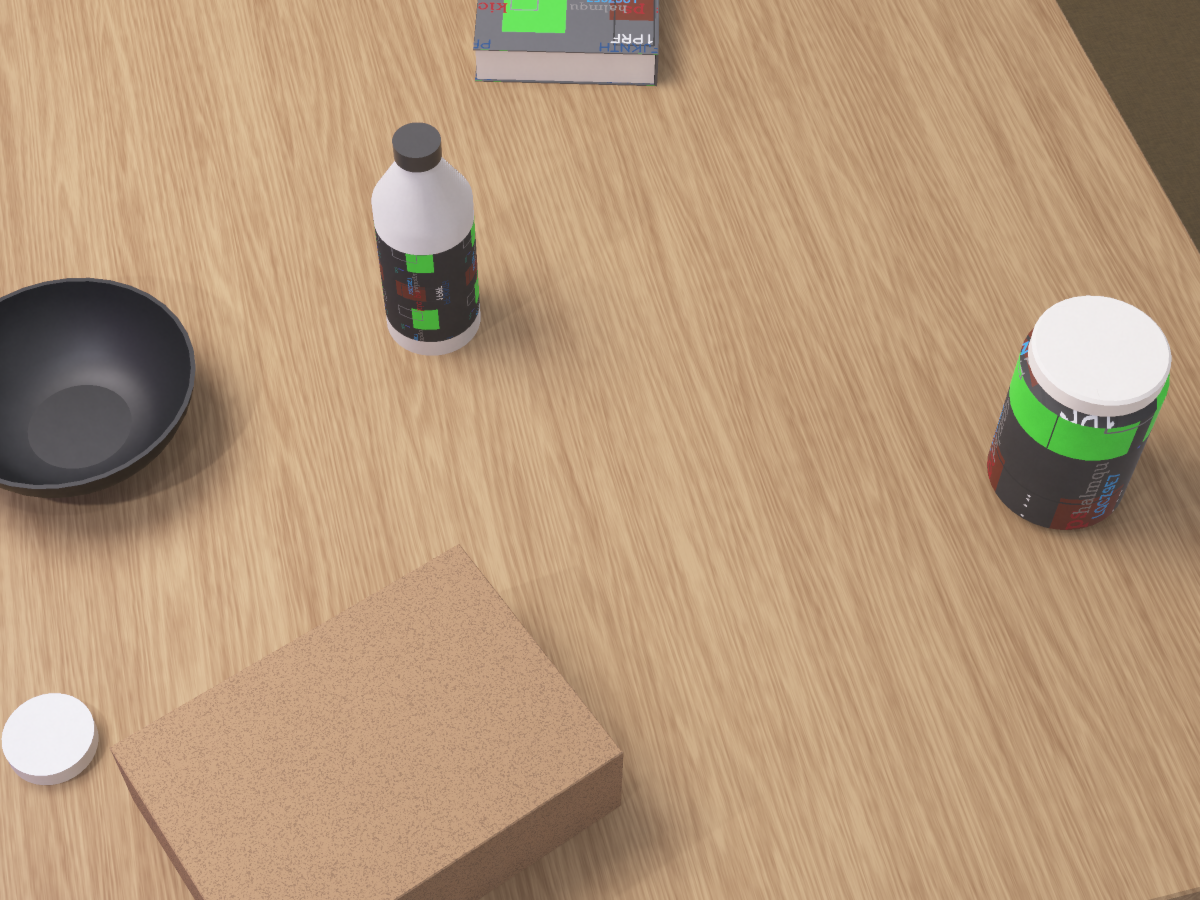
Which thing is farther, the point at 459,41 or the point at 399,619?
the point at 459,41

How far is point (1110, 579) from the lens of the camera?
1207 mm

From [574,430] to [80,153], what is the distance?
0.44 m

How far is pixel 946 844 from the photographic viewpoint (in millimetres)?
1105

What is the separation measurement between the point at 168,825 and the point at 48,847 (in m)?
0.11

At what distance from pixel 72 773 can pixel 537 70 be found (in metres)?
0.63

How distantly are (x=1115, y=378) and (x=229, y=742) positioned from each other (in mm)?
550

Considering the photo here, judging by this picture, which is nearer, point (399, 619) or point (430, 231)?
point (399, 619)

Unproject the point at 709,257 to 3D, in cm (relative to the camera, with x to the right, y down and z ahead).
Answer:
(7.7, -13.6, 135.4)

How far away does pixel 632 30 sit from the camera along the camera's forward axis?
1437 millimetres

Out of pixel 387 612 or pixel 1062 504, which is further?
pixel 1062 504

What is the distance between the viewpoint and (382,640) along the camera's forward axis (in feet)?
3.59

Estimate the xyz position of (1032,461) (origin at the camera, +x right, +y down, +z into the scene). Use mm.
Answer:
(266, 7, 1179)

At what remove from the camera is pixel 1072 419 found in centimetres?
113.1

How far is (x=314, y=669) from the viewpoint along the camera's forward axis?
3.557 ft

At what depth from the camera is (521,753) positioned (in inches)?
41.58

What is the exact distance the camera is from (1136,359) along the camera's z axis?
1.13m
